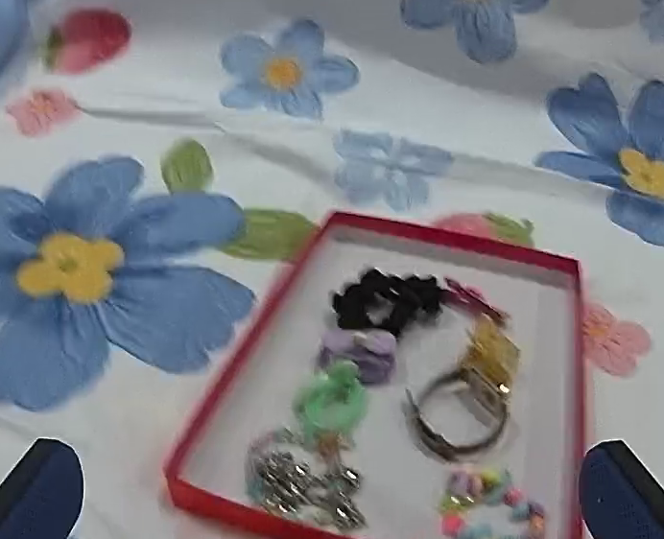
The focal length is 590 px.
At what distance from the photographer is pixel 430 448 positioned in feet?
1.08

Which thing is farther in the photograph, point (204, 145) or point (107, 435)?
point (204, 145)

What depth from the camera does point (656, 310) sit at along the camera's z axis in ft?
1.45

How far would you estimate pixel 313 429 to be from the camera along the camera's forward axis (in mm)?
333

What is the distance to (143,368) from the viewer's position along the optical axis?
13.78 inches

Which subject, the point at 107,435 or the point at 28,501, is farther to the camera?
the point at 107,435

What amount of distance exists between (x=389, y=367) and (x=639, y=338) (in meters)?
0.21

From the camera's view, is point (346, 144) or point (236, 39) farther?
point (236, 39)

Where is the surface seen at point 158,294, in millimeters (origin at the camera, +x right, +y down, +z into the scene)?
(-123, 18, 407)

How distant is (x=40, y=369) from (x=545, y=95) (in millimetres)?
577

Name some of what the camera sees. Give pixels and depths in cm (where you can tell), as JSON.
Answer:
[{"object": "silver chain", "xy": [306, 485]}, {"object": "pastel bead bracelet", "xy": [493, 516]}, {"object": "black scrunchie", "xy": [387, 295], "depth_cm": 42.1}, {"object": "shallow red-rimmed white box", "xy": [569, 402]}, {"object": "bangle", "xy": [455, 420]}]

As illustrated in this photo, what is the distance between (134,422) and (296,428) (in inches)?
3.72

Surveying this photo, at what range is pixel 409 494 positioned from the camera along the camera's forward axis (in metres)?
0.30

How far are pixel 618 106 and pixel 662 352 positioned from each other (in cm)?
35.2

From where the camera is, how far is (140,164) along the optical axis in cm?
52.5

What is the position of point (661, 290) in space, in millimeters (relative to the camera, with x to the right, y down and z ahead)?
(289, 17, 462)

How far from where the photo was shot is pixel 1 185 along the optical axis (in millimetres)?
477

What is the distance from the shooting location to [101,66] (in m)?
0.61
